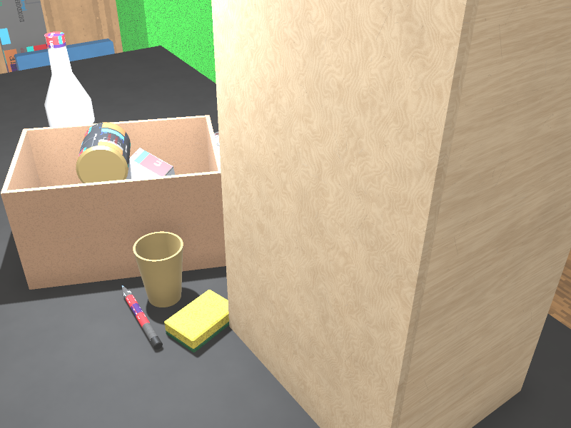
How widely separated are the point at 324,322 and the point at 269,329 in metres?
0.13

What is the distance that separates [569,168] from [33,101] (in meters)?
1.30

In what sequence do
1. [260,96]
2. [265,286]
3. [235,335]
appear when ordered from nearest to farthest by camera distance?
[260,96] → [265,286] → [235,335]

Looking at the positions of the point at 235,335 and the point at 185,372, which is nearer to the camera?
the point at 185,372

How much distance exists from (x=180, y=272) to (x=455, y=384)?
1.359 feet

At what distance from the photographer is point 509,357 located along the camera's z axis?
2.182 feet

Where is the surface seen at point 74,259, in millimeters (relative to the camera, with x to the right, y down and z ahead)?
(-312, 67, 880)

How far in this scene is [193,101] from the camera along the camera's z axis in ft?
4.86

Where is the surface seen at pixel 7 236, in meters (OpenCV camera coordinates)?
(-0.468, 0.038, 1.004)

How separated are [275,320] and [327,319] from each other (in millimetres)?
118

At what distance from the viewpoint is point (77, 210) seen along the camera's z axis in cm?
83.6

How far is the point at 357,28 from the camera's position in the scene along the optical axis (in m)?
0.43

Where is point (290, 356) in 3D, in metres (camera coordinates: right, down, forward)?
(0.005, 0.168, 0.703)

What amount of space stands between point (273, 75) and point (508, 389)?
18.61 inches

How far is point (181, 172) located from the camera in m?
1.05

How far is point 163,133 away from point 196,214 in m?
0.20

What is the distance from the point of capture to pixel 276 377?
75.7 centimetres

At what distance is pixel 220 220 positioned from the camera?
896mm

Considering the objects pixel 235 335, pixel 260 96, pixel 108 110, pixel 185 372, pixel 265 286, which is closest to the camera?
pixel 260 96

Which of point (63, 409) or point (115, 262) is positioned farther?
point (115, 262)

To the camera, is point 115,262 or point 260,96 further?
point 115,262

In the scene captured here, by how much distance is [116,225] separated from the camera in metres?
0.86

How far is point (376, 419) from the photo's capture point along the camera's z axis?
58.7 centimetres
